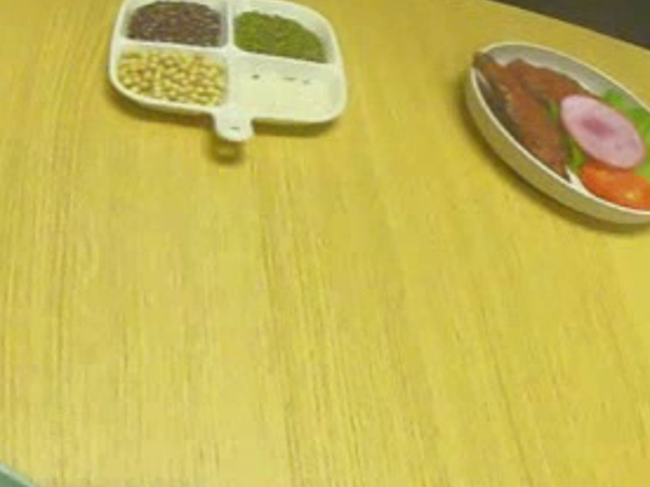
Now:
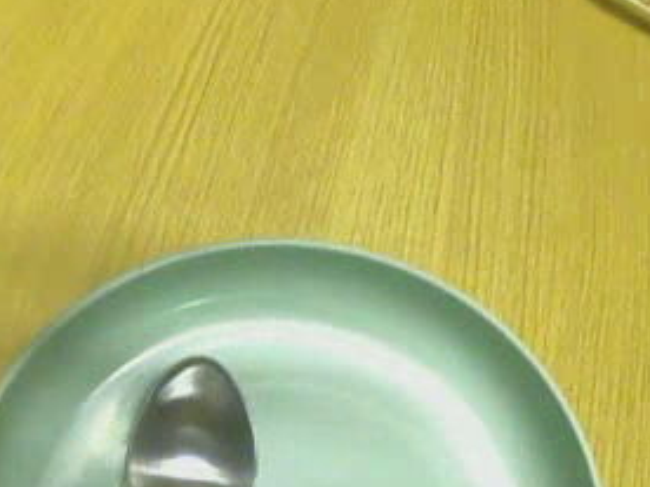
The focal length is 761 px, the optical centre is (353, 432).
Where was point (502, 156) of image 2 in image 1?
[22, 301]
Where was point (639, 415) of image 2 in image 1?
out of view
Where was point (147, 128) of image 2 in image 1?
out of view
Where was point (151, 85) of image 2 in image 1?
out of view
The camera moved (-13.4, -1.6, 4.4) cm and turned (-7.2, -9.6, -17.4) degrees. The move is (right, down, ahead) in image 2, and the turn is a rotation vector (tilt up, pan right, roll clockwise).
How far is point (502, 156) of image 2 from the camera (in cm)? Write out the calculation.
Match in image 1: (22, 301)
Lens distortion: too large to triangulate
Depth: about 30.5 cm
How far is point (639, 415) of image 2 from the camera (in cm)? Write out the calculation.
Match in image 1: out of view, so can't triangulate
Depth: about 30.0 cm
